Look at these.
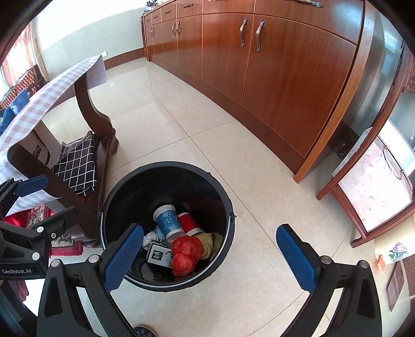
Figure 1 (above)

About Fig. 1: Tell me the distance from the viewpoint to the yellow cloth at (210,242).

The camera is 0.396 metres from the yellow cloth at (210,242).

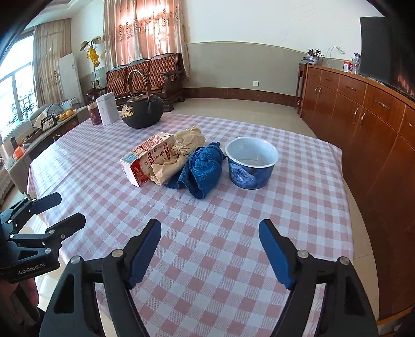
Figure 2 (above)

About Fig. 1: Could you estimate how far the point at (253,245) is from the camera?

0.454 metres from the camera.

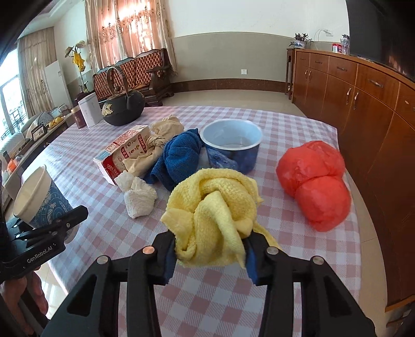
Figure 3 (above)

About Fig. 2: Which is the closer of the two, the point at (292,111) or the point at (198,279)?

Looks like the point at (198,279).

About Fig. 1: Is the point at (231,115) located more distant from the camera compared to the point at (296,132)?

Yes

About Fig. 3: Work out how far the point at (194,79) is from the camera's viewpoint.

The camera is 2.182 metres from the point at (194,79).

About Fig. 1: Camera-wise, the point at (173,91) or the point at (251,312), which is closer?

The point at (251,312) is in front.

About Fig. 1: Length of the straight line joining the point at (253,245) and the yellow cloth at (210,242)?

About 0.152 metres, straight-line.

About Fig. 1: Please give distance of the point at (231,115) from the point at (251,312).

About 0.879 metres apart.

